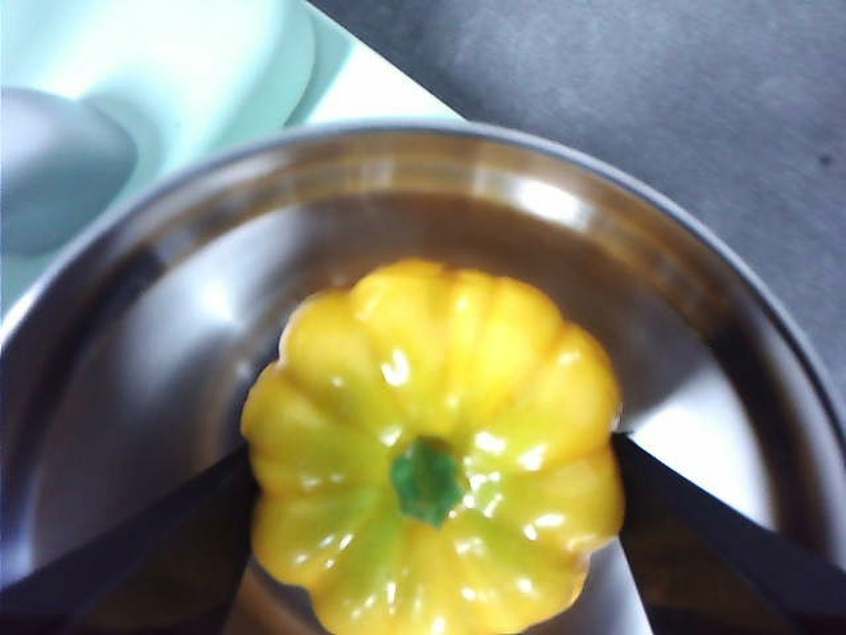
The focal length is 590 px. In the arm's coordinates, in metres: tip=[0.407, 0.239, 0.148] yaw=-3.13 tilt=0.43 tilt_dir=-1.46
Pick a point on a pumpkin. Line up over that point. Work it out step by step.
Pumpkin: pixel (434, 442)
Where the gripper would land: (438, 458)
Gap right in the image ≈ 0.000 m
Gap up in the image ≈ 0.007 m
Image right, in the arm's axes = (cos(yaw), sin(yaw)) = (cos(-3.13), sin(-3.13)) = (-1.000, -0.012)
Image up, in the arm's axes = (-sin(yaw), cos(yaw)) = (0.012, -1.000)
Move = gap right * image right + gap up * image up = 0.000 * (-1.000, -0.012) + 0.007 * (0.012, -1.000) = (0.000, -0.007) m
New position = tip + move = (0.407, 0.239) + (0.000, -0.007) = (0.407, 0.232) m
Length of the move = sqrt(0.000^2 + (-0.007)^2) = 0.007 m
Lined up already (within 0.02 m)? 0.007 < 0.02, so yes
